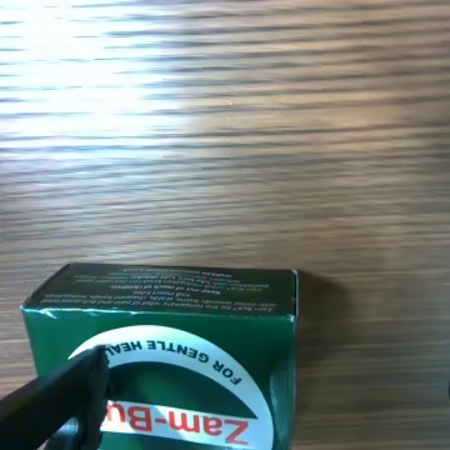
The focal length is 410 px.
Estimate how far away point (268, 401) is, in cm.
9.8
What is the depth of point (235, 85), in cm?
9.9
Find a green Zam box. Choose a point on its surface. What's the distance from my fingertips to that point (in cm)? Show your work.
Where the fingertips would meet: at (279, 369), depth ~ 9.5 cm
Green Zam box: at (191, 325), depth ~ 9.3 cm
Forward = object depth - fingertip depth = 9.3 - 9.5 = -0.2 cm
Right of the fingertips ~ -2.0 cm
Down from the fingertips ~ -1.1 cm
Distance = sqrt(forward**2 + right**2 + down**2) = sqrt((-0.2)**2 + (-2.0)**2 + (-1.1)**2) = 2.3 cm
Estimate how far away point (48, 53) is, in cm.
9.7
